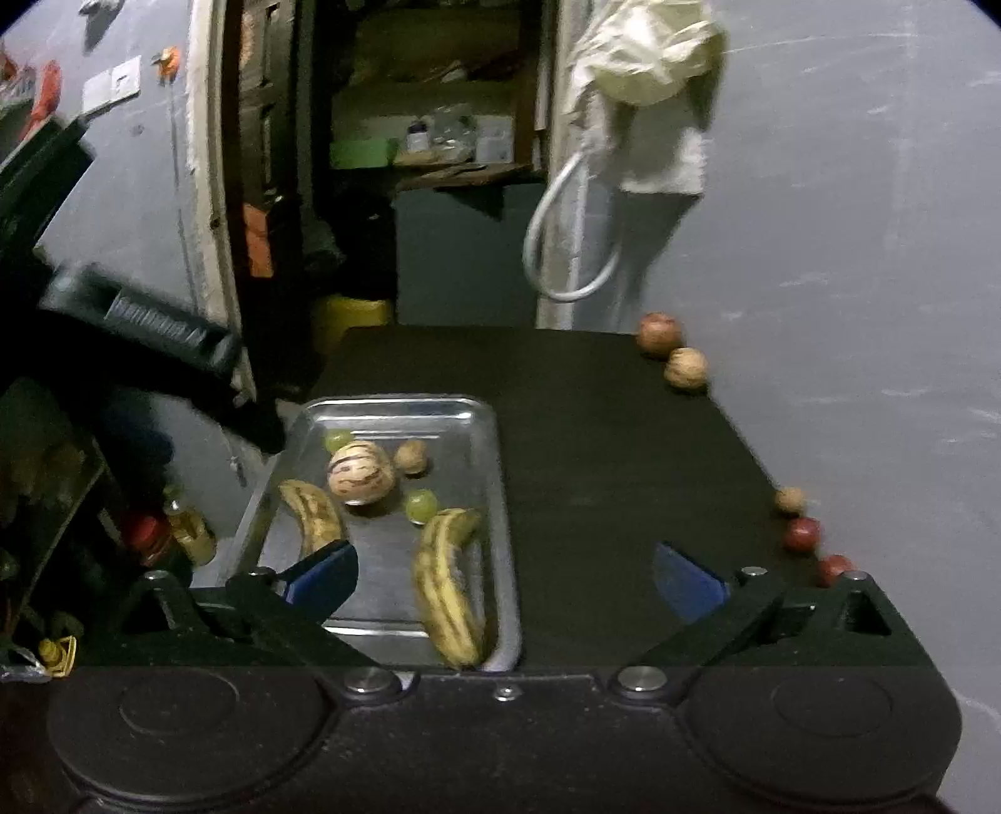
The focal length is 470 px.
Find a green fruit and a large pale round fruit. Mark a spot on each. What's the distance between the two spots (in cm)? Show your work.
Green fruit: pixel (422, 504), depth ≈ 34.3 cm
Large pale round fruit: pixel (360, 470), depth ≈ 33.9 cm
Offset across the image ≈ 5.3 cm
Depth offset = 34.3 - 33.9 = 0.4 cm
Distance = √(offset across the image² + depth offset²) = √(5.3² + 0.4²) = 5.3 cm
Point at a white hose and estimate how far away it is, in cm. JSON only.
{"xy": [530, 250], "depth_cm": 71.5}
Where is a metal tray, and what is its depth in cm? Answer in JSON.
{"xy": [380, 623], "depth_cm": 27.8}
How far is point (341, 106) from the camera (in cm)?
158.1
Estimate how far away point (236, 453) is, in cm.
104.2
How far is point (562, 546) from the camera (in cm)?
34.3
